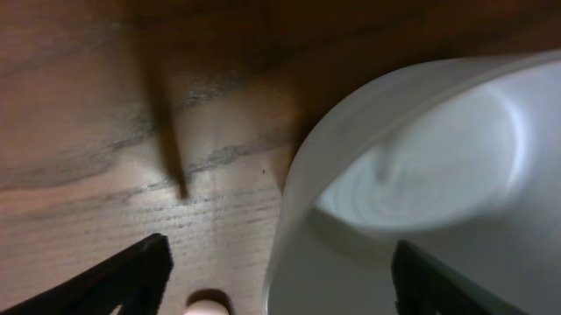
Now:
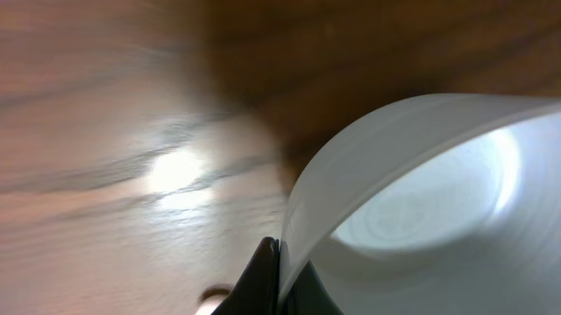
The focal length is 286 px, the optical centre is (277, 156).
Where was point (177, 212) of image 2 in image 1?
[153, 211]
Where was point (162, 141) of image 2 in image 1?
[131, 130]
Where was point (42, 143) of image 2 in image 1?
out of view
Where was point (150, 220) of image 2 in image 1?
[124, 220]
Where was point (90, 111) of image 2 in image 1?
[43, 96]
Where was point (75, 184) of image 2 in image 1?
[34, 181]
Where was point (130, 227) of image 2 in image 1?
[101, 228]
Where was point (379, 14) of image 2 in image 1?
out of view
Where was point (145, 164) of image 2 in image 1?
[112, 157]
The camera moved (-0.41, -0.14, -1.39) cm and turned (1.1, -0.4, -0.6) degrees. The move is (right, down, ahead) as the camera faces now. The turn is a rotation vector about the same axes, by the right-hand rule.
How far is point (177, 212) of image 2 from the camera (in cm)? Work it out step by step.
Match in image 1: (153, 211)
Lens distortion: small
With the camera's turn undone = (153, 211) rotated by (-1.1, 0.4, 0.6) degrees = (154, 215)
Disparity in x = 154 - 177 = -23 px
Pixels from centre = 154 - 277 = -123 px
Depth = (focal length × move right - pixels from centre × move ahead) / disparity = (286 × (-0.41) - (-123) × (-1.39)) / (-23) = (-117.26 - 170.97) / (-23) = -288.23 / (-23) = 12.5 cm
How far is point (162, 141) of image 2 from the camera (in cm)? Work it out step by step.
Match in image 1: (131, 130)
Lens distortion: small
With the camera's turn undone = (131, 130) rotated by (-1.1, 0.4, 0.6) degrees = (134, 134)
Disparity in x = 134 - 162 = -28 px
Pixels from centre = 134 - 277 = -143 px
Depth = (focal length × move right - pixels from centre × move ahead) / disparity = (286 × (-0.41) - (-143) × (-1.39)) / (-28) = (-117.26 - 198.77) / (-28) = -316.03 / (-28) = 11.3 cm
